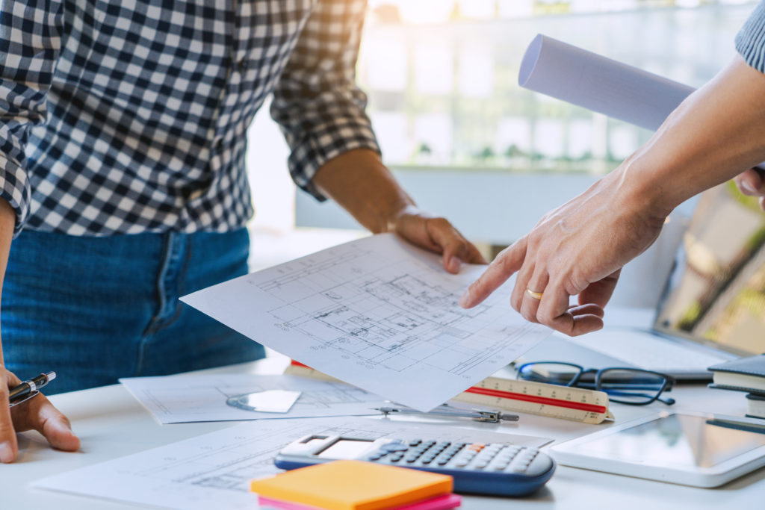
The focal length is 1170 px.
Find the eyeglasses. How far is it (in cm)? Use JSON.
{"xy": [604, 381], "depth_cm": 110.0}
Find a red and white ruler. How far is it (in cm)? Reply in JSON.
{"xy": [518, 396], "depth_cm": 101.8}
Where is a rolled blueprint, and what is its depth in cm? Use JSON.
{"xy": [599, 83], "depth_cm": 103.1}
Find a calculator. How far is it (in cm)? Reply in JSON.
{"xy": [435, 458], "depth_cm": 82.0}
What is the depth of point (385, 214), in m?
1.30
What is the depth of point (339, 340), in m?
0.96
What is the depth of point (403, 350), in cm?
96.5
